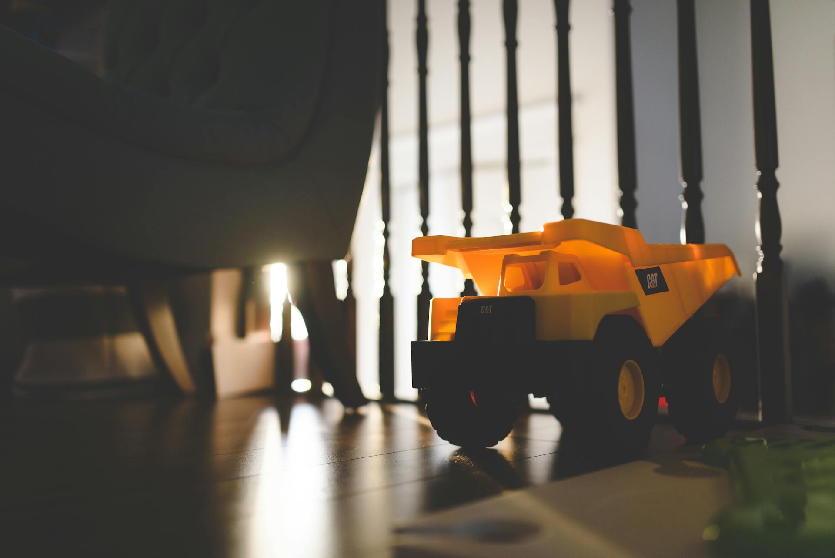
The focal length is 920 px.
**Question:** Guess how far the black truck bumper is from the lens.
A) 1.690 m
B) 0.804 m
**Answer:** B

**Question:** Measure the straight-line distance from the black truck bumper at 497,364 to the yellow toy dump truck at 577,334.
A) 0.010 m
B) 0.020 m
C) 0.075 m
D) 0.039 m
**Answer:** C

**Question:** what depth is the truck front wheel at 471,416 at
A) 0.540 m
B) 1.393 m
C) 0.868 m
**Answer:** C

